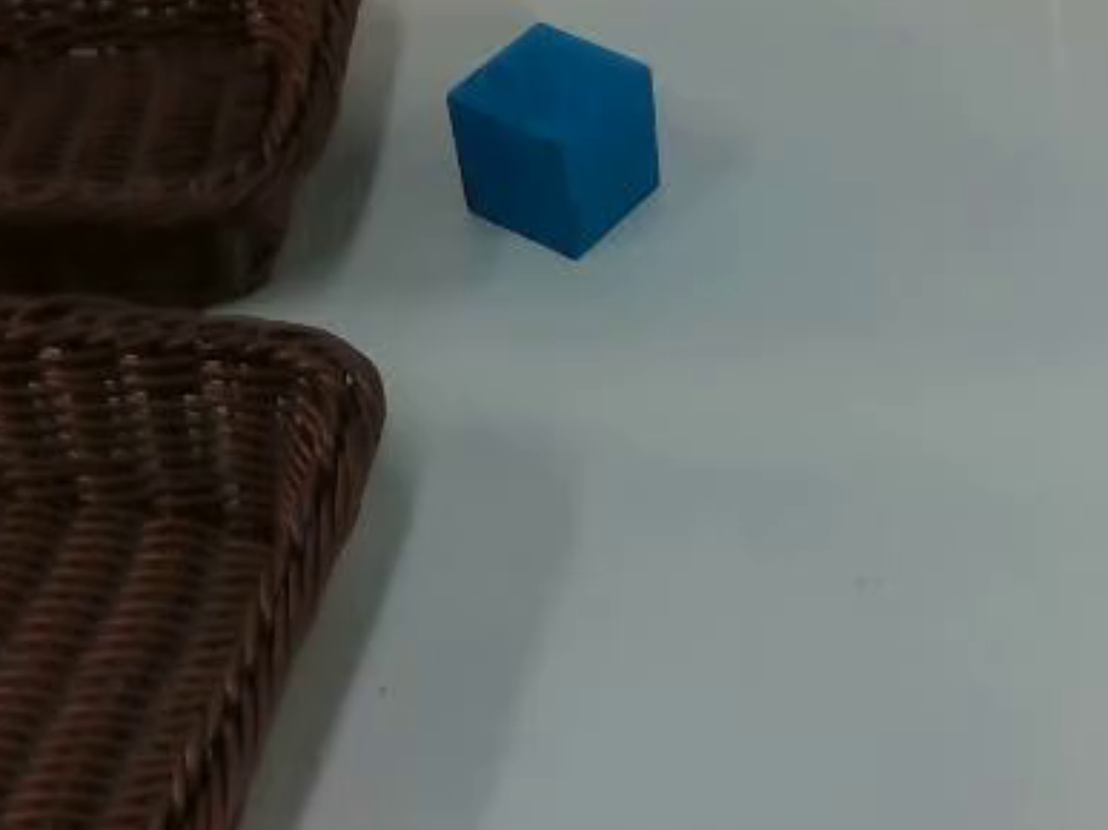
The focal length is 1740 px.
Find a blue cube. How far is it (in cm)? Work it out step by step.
Position in the image: (556, 118)
Opposite edges: (452, 89), (657, 183)
Size in the image = √((657 - 452)² + (183 - 89)²) = 226 px
Actual size ≈ 7.7 cm
Depth = focal length × actual size / size in the image = 1740 × 7.7 / 226 = 59.3 cm
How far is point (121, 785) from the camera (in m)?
0.445
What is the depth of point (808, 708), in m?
0.463
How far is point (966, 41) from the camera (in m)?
0.656
